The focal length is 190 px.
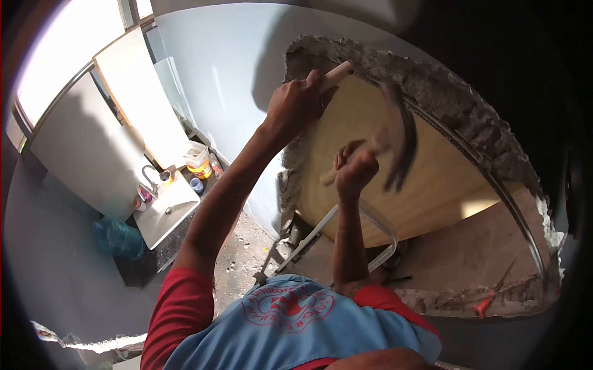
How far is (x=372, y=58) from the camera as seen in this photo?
0.753ft

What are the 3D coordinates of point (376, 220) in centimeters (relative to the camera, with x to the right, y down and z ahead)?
(26.5, 9.1, 53.9)

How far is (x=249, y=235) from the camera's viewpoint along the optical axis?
6.578 ft

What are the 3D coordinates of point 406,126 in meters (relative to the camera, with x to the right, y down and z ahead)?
(0.125, -0.070, 0.168)

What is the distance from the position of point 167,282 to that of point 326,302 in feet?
0.883

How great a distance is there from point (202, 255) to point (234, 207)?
98 millimetres

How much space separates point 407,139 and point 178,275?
1.134 ft

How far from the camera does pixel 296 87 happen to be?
25.2 cm

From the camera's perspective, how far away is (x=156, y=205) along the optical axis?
46.78 inches

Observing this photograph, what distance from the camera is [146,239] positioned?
100.7 cm

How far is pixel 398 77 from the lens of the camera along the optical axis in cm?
23.6

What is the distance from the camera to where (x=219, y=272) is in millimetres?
1754

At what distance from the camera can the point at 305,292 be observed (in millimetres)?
405

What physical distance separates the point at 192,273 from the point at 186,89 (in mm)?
1028

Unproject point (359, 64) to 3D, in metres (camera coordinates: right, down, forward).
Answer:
(0.125, -0.228, 0.269)

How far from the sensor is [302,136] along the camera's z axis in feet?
1.931

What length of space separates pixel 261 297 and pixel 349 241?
212 millimetres
